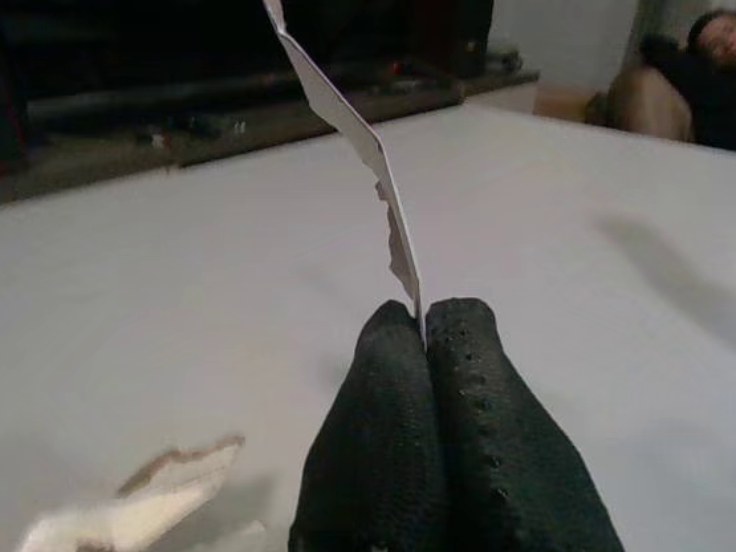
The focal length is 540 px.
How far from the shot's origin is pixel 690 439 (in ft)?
0.81

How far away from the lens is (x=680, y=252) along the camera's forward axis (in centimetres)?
42.3

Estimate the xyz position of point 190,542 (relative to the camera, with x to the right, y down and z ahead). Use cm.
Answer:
(-6.6, 9.9, 20.0)

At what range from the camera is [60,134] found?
3.239ft

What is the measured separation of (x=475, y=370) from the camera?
0.233 feet

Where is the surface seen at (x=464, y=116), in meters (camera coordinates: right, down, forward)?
(0.157, -0.258, 0.878)

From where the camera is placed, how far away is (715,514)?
0.696 feet

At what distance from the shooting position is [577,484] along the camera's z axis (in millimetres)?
59

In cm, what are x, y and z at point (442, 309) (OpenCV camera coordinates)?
(1.2, 0.6, 9.0)

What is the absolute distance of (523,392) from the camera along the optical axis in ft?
0.23

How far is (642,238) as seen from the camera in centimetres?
44.7

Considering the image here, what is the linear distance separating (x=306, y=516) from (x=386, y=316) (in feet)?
0.13

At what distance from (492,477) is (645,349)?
0.29 meters

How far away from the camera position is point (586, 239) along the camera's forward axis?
17.44 inches

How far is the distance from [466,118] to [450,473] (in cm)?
86.4

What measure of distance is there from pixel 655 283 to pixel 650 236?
0.09m

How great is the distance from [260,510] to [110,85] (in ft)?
3.36
